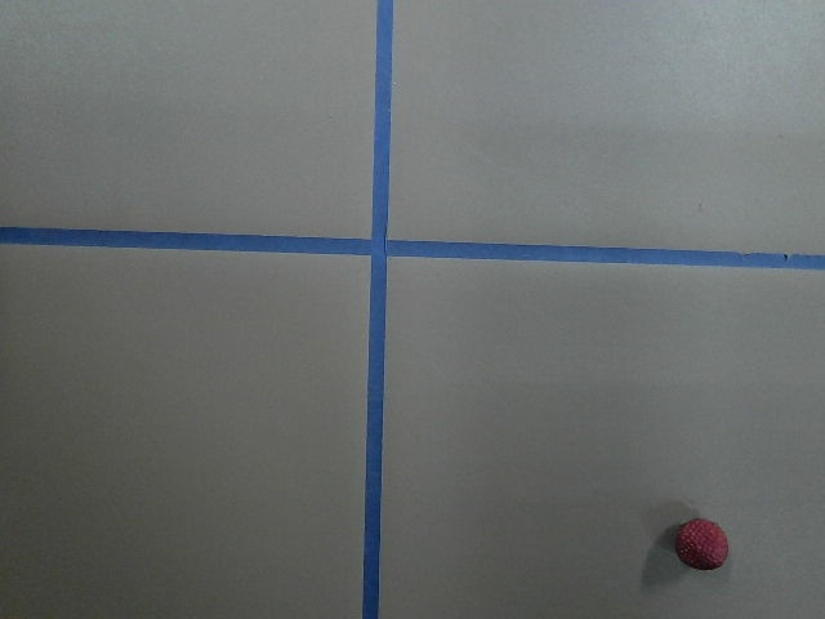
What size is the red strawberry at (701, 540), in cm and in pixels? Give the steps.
Actual size ≈ 2.9 cm
Opposite edges: (701, 519), (701, 569)
Size in the image = 569 - 519 = 50 px
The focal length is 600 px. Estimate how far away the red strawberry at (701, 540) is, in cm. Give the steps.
Depth = focal length * actual size / size in the image = 600 * 2.9 / 50 = 34.8 cm
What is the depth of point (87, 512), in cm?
35.6
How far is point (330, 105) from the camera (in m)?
0.364
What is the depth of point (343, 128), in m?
0.365
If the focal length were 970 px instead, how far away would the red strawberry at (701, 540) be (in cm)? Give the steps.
Depth = focal length * actual size / size in the image = 970 * 2.9 / 50 = 56.3 cm
